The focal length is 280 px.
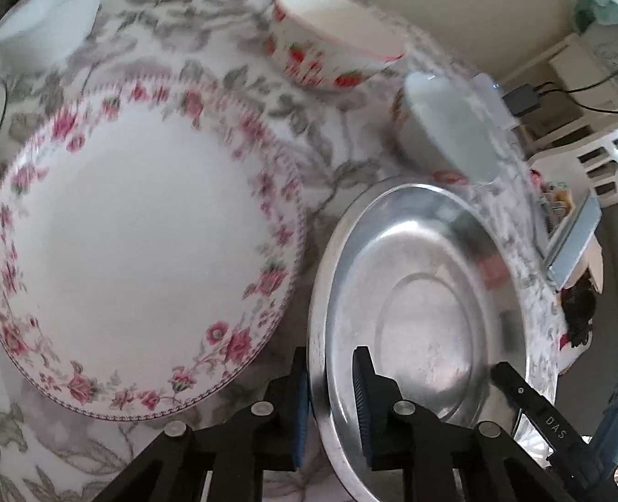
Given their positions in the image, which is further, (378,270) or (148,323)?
(378,270)

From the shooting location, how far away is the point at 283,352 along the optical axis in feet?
0.472

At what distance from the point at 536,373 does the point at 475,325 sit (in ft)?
0.600

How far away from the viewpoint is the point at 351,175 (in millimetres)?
196

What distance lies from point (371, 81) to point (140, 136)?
0.217 meters

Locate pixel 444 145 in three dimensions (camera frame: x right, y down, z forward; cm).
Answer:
(12.8, -10.6, 23.7)

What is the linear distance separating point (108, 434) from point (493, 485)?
0.163 m

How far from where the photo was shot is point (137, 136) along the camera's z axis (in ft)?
0.447

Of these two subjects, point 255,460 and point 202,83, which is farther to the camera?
point 202,83

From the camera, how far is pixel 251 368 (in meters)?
0.135

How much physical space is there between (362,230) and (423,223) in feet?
0.206

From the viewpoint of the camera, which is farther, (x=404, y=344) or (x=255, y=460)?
(x=404, y=344)

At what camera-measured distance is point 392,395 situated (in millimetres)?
84

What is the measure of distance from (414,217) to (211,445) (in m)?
0.185

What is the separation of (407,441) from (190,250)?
12.7 centimetres

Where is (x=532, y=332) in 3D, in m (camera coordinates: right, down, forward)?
(0.280, 0.095, 0.260)

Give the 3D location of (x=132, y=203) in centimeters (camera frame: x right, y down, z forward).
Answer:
(-9.5, -2.8, 12.9)

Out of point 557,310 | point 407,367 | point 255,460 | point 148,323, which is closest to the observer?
point 255,460

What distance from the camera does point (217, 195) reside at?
0.148m

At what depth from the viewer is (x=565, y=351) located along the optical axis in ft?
1.080

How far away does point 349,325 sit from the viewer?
0.529 feet

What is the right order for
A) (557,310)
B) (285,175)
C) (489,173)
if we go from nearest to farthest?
(285,175) < (489,173) < (557,310)

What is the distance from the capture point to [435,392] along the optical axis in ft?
0.571
